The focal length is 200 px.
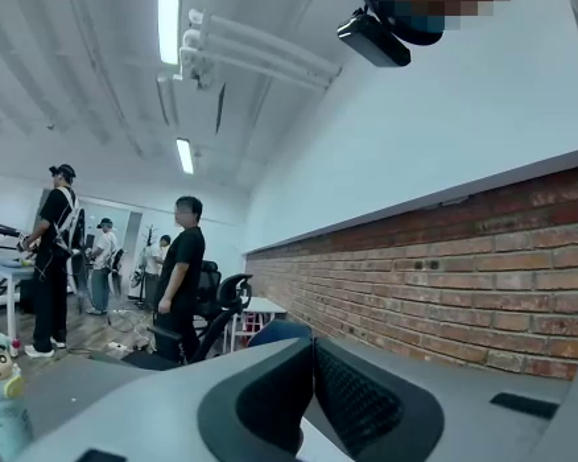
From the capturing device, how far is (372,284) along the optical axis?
945 mm

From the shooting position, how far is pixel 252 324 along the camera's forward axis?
6.211ft

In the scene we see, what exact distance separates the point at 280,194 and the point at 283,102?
132.1cm

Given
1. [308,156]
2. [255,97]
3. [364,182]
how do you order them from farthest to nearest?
[255,97] → [308,156] → [364,182]

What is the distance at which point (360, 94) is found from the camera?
115.1 centimetres

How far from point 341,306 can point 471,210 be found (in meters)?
0.88

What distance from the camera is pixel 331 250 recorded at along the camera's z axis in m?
1.40

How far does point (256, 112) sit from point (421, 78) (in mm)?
2622

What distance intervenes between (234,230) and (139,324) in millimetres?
3190

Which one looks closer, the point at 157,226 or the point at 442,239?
the point at 442,239

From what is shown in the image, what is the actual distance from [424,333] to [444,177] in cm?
59.2

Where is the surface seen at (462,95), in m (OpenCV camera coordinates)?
(0.609, -0.511, 0.490)

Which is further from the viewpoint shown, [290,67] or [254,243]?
[254,243]

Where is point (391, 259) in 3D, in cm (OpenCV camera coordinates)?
(48.7, 13.4, 86.9)

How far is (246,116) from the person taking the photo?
9.735ft

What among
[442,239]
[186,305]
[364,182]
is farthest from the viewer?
[186,305]

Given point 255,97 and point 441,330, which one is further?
point 255,97

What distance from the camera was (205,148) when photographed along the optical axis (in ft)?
11.91

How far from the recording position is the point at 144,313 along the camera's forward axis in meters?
3.58

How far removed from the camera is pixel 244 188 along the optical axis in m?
5.62

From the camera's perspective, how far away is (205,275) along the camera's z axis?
329.1 centimetres

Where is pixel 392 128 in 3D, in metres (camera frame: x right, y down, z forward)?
(0.484, -0.502, 0.828)

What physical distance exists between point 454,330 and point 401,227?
0.50 metres
